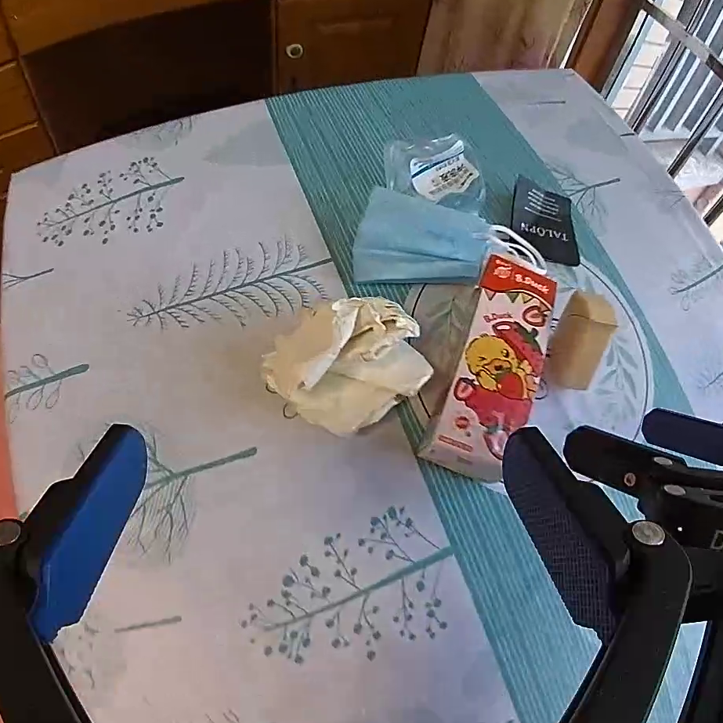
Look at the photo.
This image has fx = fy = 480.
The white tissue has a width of 86 mm.
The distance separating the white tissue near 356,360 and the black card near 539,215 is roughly 227 mm.
